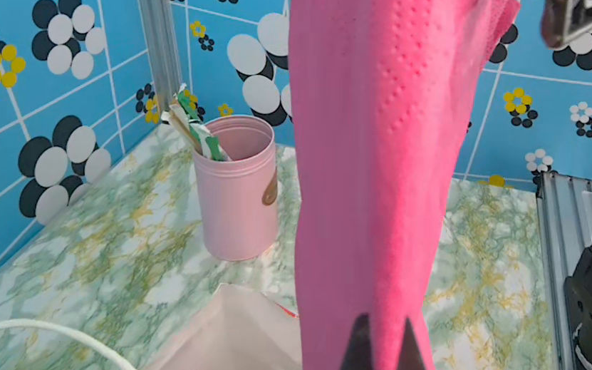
Input: Am I right that the spot at (191,225) is closer to the camera than the spot at (452,288), or not? Write 1 for yes and 0 for no.
Output: 0
Input: Can you tell if the spot at (548,332) is closer to the camera than the spot at (535,113)? Write 1 for yes and 0 for no.
Output: 1
Input: Please give distance of the spot at (191,225) from the spot at (548,332). A rough figure will do.
Output: 51 cm.
Input: Distance of the spot at (63,351) relative to the spot at (180,158)? A rough figure will do.
Output: 33 cm.
Input: Along the viewing direction, how far away is the spot at (63,351)? A rough figure will do.
Output: 65 cm.
Input: Work out how far the spot at (535,113) is from the spot at (462,204). A rough figure will do.
Output: 19 cm.
Input: farther from camera: the spot at (180,158) or the spot at (462,204)?
Output: The spot at (180,158).
